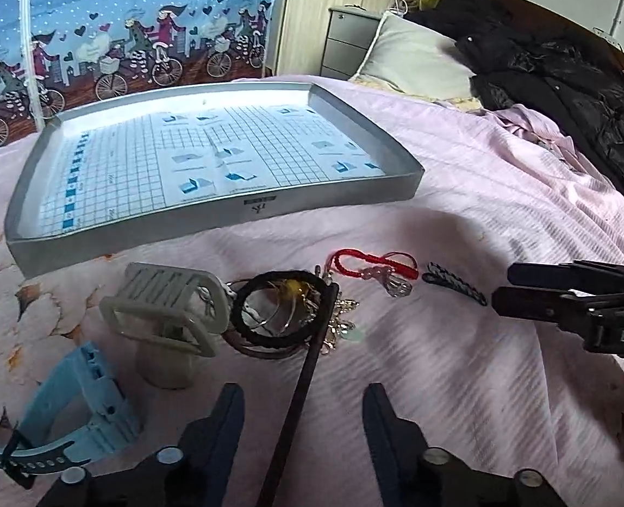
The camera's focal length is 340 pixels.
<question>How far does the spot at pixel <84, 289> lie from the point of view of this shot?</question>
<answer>178 millimeters</answer>
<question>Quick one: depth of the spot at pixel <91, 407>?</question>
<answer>105 millimeters</answer>
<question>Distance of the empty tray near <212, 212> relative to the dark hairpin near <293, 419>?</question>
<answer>144 millimeters</answer>
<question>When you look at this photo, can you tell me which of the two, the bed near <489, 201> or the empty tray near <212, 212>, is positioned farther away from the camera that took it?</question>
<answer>The bed</answer>
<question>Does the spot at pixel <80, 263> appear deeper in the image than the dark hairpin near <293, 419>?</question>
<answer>Yep</answer>
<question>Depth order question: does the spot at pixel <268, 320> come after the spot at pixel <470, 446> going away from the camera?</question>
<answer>Yep</answer>
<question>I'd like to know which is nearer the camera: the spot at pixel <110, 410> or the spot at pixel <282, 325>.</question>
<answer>The spot at pixel <110, 410></answer>
